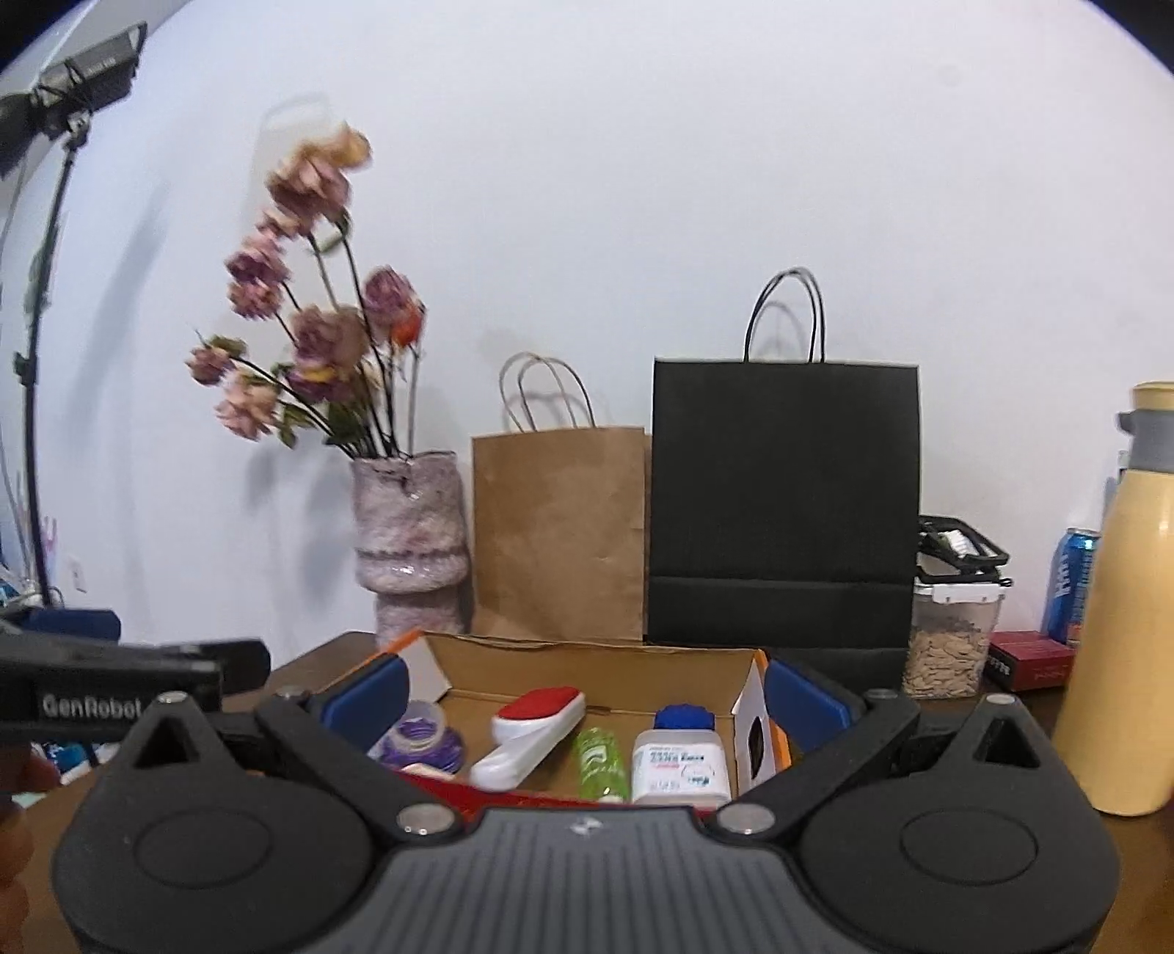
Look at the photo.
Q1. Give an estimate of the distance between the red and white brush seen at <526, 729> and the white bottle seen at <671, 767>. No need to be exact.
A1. A string stretched from the red and white brush seen at <526, 729> to the white bottle seen at <671, 767> would measure 105 millimetres.

